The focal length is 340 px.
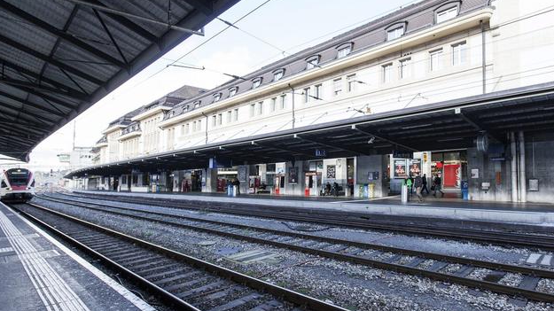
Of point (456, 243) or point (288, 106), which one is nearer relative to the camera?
point (456, 243)

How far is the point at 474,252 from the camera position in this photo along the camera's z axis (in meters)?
8.12

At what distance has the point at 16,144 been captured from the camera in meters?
32.7

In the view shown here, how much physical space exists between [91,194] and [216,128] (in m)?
20.9

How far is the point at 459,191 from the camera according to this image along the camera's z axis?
29.4 metres

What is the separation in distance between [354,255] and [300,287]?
8.23 feet

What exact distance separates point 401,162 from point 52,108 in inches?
1218

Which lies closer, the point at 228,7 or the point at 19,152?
the point at 228,7

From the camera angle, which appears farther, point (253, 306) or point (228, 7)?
point (228, 7)

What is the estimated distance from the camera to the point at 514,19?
19.2m

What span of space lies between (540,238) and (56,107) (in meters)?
19.6

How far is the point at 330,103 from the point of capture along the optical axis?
29.9m

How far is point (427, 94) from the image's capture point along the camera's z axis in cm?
2343

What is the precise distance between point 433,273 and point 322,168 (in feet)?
92.5

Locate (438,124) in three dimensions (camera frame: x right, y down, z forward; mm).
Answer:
(7309, -1405, 15182)

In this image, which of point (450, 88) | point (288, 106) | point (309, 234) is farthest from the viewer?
point (288, 106)

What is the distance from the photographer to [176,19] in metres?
7.75

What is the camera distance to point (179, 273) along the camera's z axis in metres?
6.51

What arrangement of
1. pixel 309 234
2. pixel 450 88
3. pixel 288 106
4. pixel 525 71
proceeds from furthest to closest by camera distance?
pixel 288 106 → pixel 450 88 → pixel 525 71 → pixel 309 234

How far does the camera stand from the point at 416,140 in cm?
1858

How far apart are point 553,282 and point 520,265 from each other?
1067mm

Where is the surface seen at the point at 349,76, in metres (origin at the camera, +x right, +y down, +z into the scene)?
(6.23, -6.76, 28.70)

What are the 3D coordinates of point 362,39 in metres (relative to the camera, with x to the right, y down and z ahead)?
(7.20, -9.71, 28.00)
